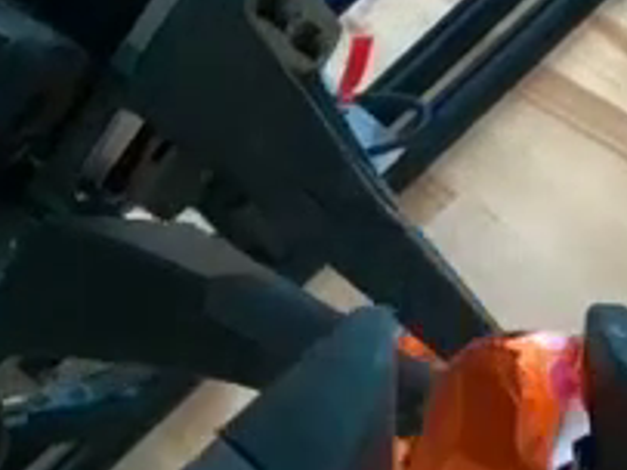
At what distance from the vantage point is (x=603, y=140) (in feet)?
1.701

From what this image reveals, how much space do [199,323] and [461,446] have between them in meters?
0.050

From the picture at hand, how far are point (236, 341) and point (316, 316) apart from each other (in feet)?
0.040

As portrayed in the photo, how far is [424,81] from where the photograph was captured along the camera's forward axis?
609 millimetres

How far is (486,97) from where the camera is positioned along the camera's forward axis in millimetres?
579

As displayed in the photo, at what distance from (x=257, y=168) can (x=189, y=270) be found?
1.7cm

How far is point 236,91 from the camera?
13.9 centimetres

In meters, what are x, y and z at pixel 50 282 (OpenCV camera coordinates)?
(-0.035, 0.006, 0.139)

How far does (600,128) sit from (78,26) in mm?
423

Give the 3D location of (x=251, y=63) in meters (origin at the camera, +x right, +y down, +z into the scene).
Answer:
(-0.008, -0.024, 0.139)

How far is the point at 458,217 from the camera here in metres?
0.549

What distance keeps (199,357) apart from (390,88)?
482 mm

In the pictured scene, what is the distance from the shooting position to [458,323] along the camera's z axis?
0.472ft

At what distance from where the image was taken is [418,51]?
62.2 cm

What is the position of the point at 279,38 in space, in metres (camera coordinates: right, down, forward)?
(-0.004, -0.028, 0.142)

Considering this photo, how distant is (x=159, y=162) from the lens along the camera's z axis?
17.8 cm

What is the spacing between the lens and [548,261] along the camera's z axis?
0.496m

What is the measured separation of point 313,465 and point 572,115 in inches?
19.62
